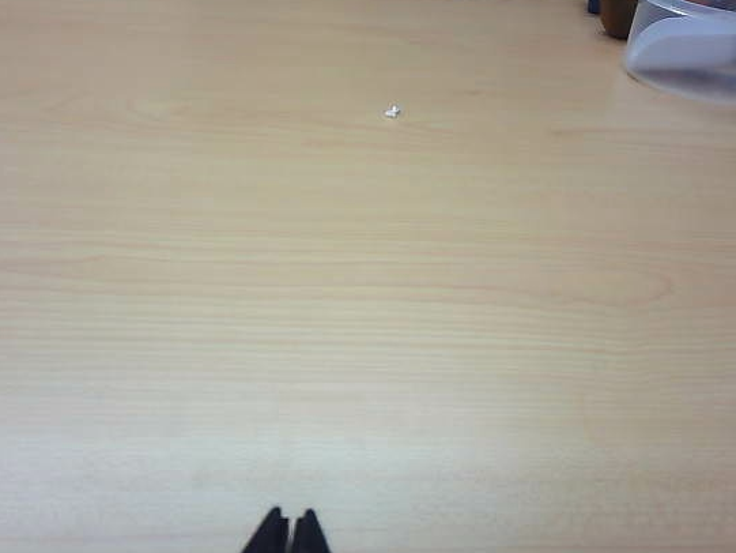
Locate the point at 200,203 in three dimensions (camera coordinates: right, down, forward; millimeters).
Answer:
(-102, -44, 377)

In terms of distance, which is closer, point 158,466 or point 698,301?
point 158,466

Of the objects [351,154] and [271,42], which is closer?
[351,154]

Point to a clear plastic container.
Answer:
(705, 44)

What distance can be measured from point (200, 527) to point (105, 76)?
0.432 m

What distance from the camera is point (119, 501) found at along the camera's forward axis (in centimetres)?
21.6

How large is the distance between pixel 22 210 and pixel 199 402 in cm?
18.7

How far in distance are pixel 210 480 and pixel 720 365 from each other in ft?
0.786

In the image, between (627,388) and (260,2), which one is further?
(260,2)

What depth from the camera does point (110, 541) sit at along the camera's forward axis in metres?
0.204

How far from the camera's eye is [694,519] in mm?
231

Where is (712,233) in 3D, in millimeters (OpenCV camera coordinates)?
(215, -27, 395)

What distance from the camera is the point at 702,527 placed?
22.8cm

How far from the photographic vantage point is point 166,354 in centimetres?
27.4

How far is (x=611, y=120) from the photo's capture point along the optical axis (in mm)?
531

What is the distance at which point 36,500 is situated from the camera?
0.700ft

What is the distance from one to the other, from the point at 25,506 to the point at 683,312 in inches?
12.37

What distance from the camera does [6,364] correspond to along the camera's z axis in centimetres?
26.2
